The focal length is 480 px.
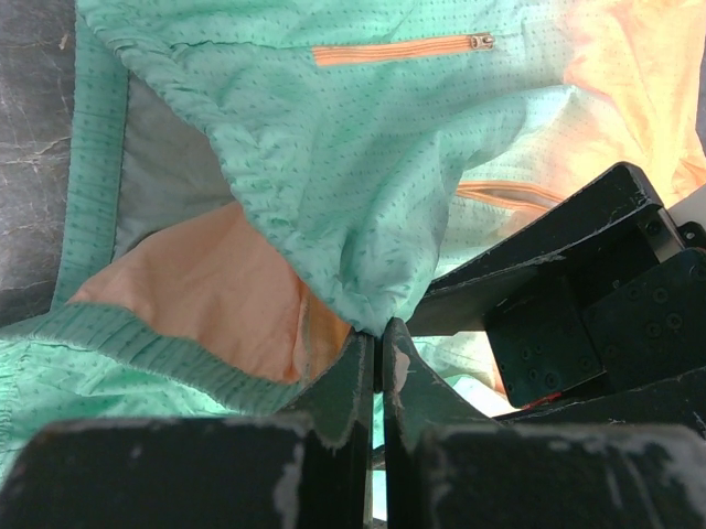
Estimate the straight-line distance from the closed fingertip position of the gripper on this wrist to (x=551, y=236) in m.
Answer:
0.08

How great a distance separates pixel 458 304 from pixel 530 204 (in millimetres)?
217

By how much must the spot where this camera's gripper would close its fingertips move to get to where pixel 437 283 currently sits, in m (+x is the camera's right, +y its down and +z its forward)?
(0.023, -0.012, 0.029)

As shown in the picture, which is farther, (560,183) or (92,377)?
(560,183)

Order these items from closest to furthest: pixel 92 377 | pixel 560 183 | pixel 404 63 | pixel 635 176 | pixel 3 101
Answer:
pixel 635 176
pixel 3 101
pixel 92 377
pixel 404 63
pixel 560 183

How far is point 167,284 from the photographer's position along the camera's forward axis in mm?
240

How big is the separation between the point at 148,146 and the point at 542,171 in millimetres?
288

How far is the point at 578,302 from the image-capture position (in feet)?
0.61

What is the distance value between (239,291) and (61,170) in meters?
0.10

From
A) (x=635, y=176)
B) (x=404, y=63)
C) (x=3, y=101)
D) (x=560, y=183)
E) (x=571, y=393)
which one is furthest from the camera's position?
(x=560, y=183)

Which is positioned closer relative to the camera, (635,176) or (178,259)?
(635,176)

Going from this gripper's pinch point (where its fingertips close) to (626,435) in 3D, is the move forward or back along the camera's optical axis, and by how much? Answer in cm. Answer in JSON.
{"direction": "back", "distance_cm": 11.7}

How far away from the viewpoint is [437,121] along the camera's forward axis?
31.4 centimetres

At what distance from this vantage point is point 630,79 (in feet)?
1.40

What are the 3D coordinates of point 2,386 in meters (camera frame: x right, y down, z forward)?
(-0.152, 0.053, 0.217)

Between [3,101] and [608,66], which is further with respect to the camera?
[608,66]

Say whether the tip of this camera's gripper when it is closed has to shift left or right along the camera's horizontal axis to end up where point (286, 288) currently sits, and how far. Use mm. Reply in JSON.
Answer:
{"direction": "left", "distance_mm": 44}

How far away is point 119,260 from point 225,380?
7.7 cm

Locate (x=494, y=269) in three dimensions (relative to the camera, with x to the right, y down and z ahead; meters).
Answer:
(0.053, 0.002, 0.176)

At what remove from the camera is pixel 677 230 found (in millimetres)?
163

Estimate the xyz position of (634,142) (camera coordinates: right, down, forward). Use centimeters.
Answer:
(27.9, -12.1, 45.1)

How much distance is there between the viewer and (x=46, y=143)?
8.74 inches

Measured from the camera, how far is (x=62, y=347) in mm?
223

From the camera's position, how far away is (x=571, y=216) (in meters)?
0.17

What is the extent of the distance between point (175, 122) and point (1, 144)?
0.07m

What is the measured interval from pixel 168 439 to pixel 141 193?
0.770 feet

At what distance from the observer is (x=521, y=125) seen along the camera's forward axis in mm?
341
